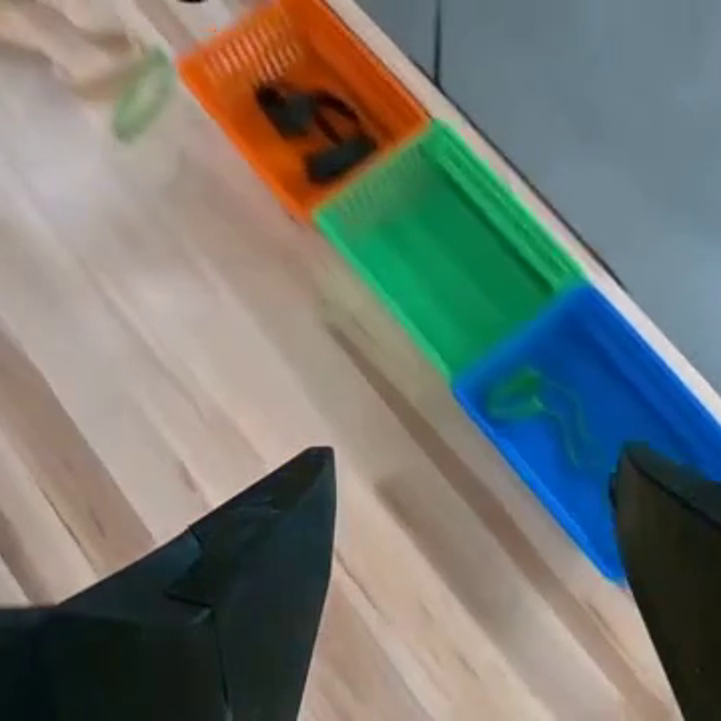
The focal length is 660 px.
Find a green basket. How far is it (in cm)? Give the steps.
Pixel: (451, 249)
Endpoints: (385, 300), (510, 193)
Size in the image = √((510 − 385)² + (300 − 193)²) = 165 px
Actual size ≈ 11.4 cm
Depth = focal length × actual size ÷ size in the image = 660 × 11.4 ÷ 165 = 45.6 cm
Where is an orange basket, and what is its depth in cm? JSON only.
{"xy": [291, 47], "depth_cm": 50.0}
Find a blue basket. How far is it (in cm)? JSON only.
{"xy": [571, 391], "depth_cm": 45.2}
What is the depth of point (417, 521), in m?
0.438
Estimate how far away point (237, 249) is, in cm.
48.3
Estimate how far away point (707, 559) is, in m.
0.077
